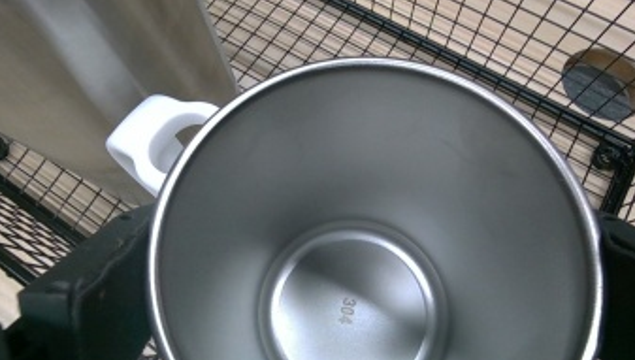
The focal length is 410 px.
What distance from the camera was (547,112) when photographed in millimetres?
229

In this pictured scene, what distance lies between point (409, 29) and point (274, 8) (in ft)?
0.281

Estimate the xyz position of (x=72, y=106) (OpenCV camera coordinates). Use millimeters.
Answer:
(-69, -21, 117)

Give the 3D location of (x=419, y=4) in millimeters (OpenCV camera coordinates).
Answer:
(58, -100, 234)

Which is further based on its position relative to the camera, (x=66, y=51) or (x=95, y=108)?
(x=95, y=108)

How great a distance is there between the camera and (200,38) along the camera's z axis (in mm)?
141

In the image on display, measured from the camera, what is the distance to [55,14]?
0.091 metres

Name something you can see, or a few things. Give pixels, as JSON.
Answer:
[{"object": "white handle", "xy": [147, 142]}]

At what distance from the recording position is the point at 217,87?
0.163 metres

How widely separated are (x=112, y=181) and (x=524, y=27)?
24.7 centimetres

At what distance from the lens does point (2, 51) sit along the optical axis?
3.65 inches

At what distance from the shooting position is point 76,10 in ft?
0.308

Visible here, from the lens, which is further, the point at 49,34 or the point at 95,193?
the point at 95,193

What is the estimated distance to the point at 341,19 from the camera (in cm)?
25.6

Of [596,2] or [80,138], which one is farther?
[596,2]

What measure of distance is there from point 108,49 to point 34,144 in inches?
1.93

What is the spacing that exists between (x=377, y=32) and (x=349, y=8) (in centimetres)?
2.4

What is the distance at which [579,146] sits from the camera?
22.4 centimetres
